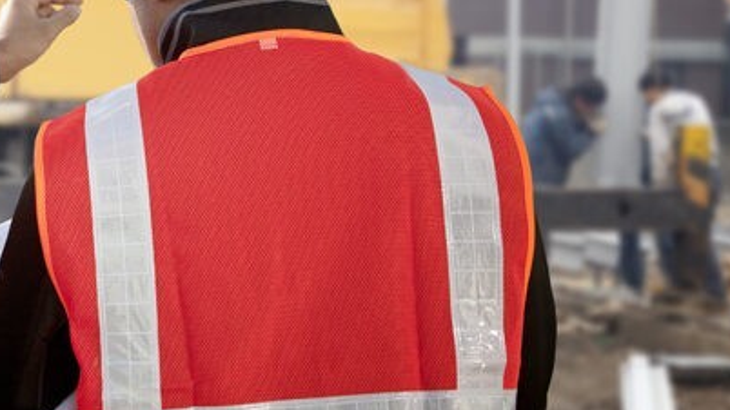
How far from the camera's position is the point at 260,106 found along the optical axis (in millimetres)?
1850

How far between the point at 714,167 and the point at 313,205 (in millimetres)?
10032

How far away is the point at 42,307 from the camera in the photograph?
6.08ft

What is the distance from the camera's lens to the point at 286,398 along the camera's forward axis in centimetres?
182

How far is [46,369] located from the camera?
75.1 inches

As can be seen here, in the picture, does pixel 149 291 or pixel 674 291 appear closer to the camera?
pixel 149 291

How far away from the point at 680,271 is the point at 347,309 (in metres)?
9.87

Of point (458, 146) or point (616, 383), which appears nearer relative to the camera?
point (458, 146)

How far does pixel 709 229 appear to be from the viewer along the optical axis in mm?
11079

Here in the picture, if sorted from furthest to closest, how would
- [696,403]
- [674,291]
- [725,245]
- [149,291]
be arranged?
[725,245] → [674,291] → [696,403] → [149,291]

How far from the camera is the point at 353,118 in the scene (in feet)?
6.12

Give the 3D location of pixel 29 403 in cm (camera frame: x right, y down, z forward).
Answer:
(-34, 20, 191)

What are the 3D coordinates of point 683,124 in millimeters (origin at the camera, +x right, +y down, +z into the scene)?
(2059, -519, 11544)

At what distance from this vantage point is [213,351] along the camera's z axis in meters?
1.81

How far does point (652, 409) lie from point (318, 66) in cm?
598

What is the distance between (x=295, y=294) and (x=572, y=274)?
12.6 meters

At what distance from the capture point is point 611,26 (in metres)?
12.2

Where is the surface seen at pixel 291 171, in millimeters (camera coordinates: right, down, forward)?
(-73, -34, 1825)

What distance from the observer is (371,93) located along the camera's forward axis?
1.89 m

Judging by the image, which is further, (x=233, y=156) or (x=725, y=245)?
(x=725, y=245)

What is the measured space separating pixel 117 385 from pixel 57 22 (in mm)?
1050

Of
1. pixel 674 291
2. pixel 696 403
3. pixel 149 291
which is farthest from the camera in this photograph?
pixel 674 291

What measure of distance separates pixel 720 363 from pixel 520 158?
7.68 m
